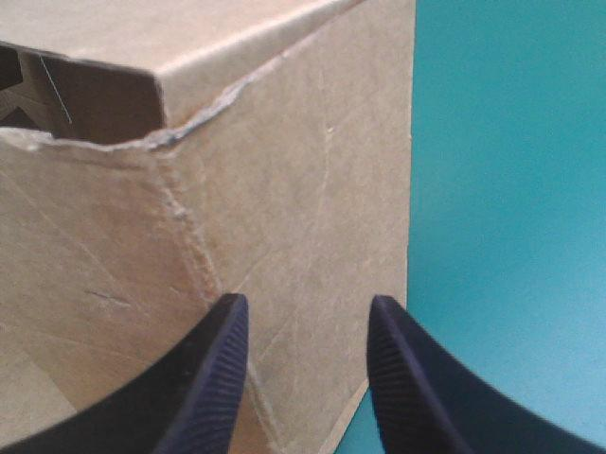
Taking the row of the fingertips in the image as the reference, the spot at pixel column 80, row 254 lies above it.
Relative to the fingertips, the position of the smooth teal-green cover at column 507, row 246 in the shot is higher.
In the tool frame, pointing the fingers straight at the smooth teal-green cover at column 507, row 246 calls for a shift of 11 cm to the right and 4 cm down.
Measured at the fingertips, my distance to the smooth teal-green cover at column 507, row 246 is 18 cm.
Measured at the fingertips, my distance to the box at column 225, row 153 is 5 cm.
